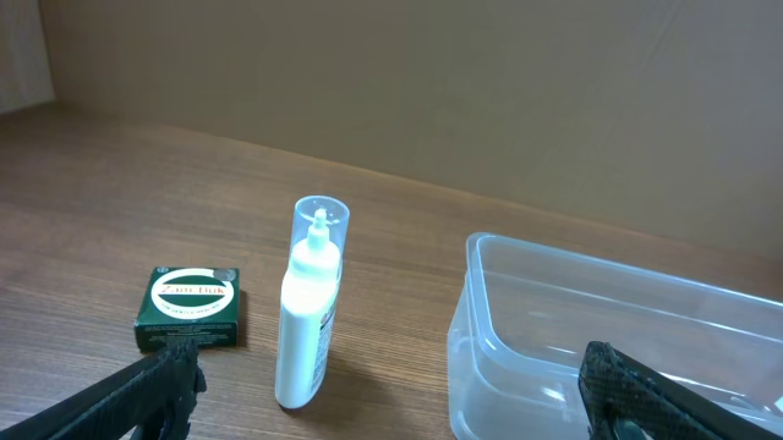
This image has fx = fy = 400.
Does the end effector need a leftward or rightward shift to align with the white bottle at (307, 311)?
Left
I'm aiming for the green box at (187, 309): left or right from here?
Left
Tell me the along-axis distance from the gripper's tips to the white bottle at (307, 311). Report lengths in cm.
9.6 cm
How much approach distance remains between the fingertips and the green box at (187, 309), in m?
0.150 m
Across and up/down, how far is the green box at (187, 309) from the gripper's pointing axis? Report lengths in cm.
Left: 14.3 cm, down: 10.5 cm
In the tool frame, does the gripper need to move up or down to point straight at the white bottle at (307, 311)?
Down
